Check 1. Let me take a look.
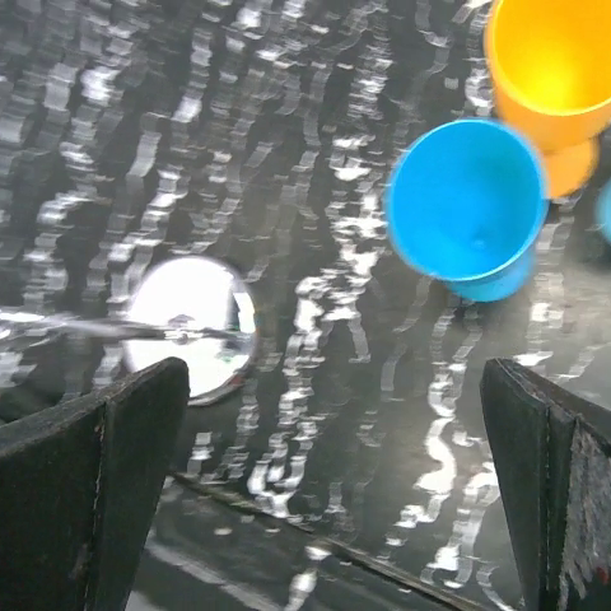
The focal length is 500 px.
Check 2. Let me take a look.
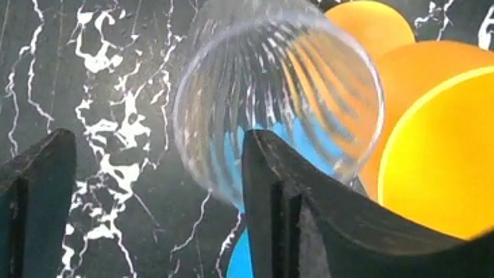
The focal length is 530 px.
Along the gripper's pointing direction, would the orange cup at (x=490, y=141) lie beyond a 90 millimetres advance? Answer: Nope.
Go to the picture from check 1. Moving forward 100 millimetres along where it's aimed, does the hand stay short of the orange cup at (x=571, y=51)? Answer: Yep.
